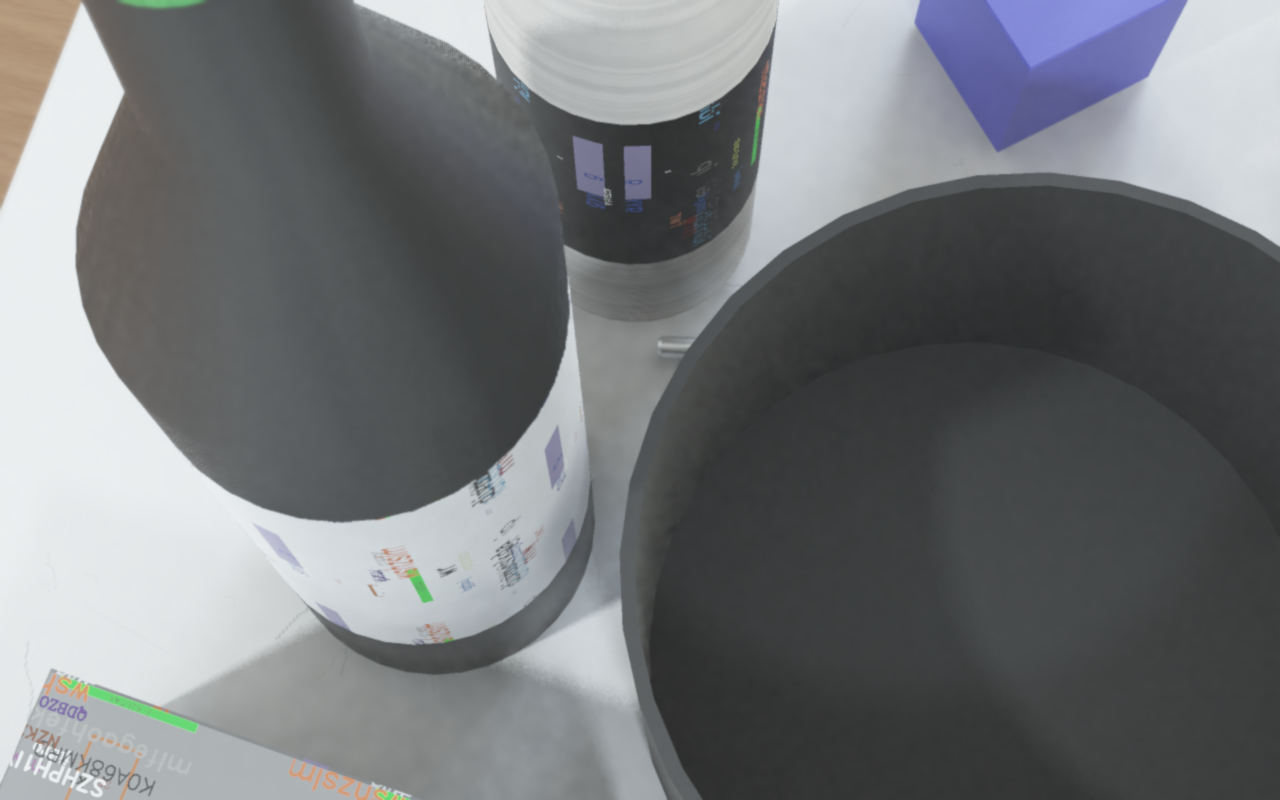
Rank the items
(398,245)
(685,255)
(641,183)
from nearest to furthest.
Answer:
(398,245) < (641,183) < (685,255)

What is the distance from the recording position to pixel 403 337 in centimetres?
28.3

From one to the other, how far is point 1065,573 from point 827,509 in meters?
0.059

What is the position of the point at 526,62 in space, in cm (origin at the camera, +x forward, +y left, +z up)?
(38.3, 2.2, 6.6)

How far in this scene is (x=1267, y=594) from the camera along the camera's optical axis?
0.475m

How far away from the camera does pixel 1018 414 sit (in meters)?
0.489

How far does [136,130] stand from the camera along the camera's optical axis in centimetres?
26.0

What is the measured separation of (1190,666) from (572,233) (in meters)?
0.179

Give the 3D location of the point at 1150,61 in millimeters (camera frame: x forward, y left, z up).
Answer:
(509, -132, 87)

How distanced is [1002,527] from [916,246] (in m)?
0.086

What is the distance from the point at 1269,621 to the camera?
473 mm

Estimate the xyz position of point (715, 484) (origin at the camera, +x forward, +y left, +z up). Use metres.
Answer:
(0.484, -0.019, -0.021)

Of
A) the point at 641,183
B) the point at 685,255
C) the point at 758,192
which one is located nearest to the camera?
the point at 641,183

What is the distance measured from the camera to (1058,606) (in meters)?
0.474

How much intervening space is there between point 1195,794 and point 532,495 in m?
0.190

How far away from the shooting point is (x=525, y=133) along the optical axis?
30.7 cm

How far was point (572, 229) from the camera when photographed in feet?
1.483

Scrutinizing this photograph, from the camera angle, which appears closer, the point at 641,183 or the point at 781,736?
the point at 641,183

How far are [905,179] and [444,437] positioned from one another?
0.785ft

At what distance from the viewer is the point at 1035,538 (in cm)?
47.9

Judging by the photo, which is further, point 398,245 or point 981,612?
point 981,612

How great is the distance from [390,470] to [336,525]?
30 millimetres
